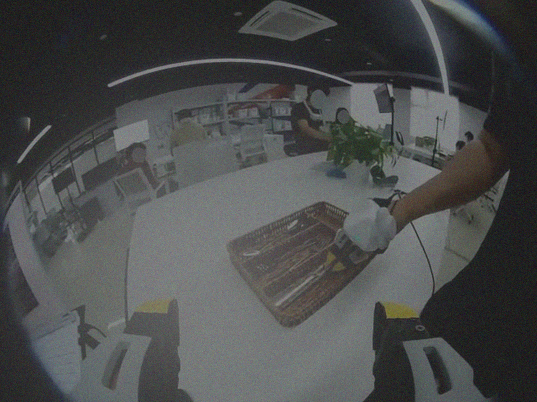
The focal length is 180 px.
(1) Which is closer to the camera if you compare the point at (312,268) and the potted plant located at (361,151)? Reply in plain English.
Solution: The point at (312,268) sits closer.
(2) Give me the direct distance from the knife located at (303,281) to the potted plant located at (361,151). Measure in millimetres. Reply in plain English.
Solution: My estimate is 649 millimeters.
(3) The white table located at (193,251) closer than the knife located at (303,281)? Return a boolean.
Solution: false
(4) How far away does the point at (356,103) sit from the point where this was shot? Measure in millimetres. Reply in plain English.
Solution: Roughly 4525 millimeters.
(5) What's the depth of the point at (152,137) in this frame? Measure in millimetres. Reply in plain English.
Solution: The camera is 3642 millimeters from the point at (152,137).
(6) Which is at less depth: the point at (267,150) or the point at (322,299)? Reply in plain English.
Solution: The point at (322,299).
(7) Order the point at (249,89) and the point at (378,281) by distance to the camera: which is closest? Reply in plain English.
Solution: Closer: the point at (378,281)
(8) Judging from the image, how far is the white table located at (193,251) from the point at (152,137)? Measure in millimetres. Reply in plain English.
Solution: ~5126 millimeters
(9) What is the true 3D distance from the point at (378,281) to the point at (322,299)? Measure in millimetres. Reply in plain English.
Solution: 158 millimeters or so.
